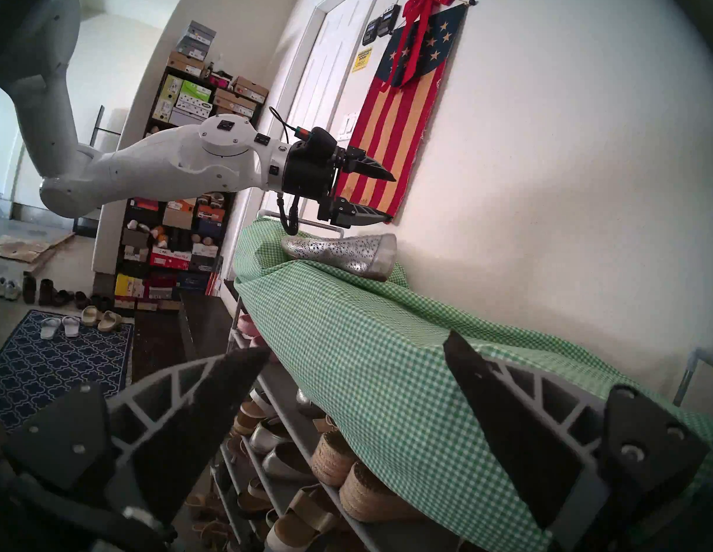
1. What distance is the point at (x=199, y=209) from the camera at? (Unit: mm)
2046
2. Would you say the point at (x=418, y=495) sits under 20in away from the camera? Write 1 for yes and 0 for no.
1
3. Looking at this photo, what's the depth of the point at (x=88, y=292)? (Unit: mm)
2045
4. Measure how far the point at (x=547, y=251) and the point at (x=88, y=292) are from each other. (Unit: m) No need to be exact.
3.04
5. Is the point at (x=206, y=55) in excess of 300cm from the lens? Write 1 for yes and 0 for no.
0
